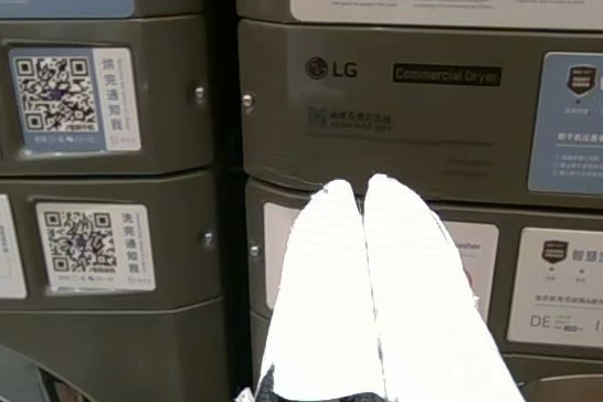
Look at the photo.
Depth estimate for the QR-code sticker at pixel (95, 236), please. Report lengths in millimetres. 646 millimetres
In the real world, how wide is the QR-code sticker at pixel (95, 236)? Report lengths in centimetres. 9.7 centimetres
